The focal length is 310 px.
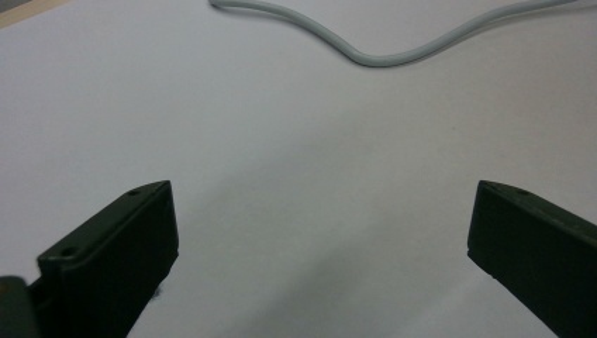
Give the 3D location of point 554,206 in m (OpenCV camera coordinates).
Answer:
(0.062, 0.009, 0.074)

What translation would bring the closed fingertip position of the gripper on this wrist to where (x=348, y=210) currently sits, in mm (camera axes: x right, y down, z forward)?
(17, 15, 52)

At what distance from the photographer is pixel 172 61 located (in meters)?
0.248

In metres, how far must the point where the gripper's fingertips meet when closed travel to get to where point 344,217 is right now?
0.055

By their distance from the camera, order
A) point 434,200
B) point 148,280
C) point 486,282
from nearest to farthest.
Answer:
1. point 148,280
2. point 486,282
3. point 434,200

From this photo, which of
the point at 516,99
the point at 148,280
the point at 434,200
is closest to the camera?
the point at 148,280

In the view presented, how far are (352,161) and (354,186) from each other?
17 millimetres

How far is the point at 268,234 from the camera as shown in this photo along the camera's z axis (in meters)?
0.163

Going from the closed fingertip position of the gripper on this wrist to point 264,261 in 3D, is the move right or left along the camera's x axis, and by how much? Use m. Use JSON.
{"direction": "left", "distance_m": 0.027}

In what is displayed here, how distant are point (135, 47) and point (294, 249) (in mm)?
229

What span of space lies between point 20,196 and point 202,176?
0.120 metres

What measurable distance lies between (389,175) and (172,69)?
0.610 ft

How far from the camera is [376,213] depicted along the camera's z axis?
163 mm

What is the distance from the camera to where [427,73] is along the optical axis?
0.212m

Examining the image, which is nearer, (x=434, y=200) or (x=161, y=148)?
(x=434, y=200)

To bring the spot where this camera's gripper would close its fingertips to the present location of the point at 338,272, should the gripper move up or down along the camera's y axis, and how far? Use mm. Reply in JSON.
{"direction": "down", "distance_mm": 43}

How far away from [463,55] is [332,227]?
0.526 ft

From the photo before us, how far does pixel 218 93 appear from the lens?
0.729ft

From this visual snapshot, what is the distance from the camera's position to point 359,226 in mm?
161

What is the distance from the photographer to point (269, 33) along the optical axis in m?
0.254

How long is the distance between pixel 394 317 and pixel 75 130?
0.787ft

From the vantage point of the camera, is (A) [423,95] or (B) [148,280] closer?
(B) [148,280]

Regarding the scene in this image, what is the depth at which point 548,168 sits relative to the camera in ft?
0.545

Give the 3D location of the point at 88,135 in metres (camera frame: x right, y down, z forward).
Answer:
(-0.149, -0.024, 0.215)

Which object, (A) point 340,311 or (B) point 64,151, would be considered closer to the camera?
(A) point 340,311

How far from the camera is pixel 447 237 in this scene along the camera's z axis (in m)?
0.153

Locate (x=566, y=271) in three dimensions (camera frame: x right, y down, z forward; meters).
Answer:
(0.058, 0.022, 0.065)
